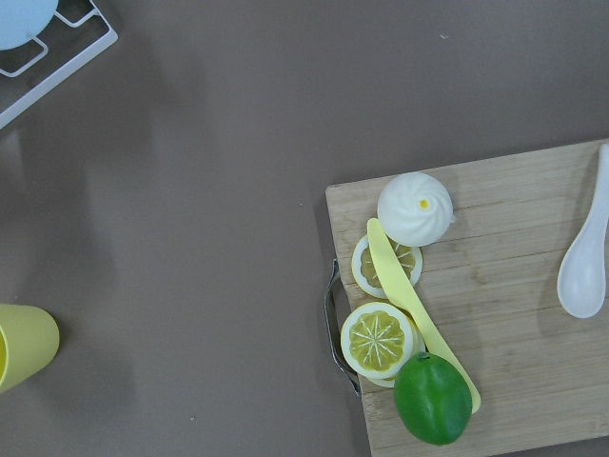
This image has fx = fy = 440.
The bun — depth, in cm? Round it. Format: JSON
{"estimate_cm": 33}
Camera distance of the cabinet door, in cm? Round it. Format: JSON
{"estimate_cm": null}
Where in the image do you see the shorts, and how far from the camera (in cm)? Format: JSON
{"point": null, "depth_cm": null}
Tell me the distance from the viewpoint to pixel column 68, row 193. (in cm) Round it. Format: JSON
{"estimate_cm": 40}
